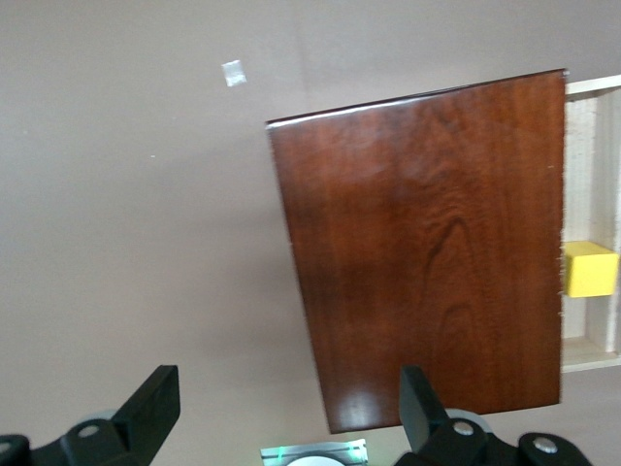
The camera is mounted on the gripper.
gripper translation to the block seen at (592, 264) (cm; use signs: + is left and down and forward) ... (-30.8, -1.2, 23.7)
